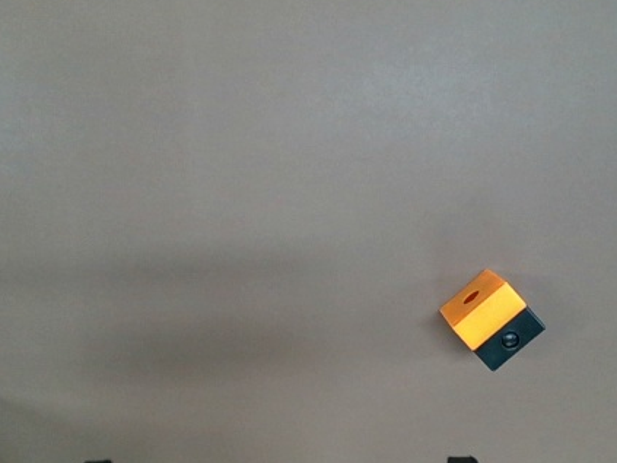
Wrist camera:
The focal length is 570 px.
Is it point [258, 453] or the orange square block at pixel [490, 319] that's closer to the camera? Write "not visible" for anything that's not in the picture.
The orange square block at pixel [490, 319]
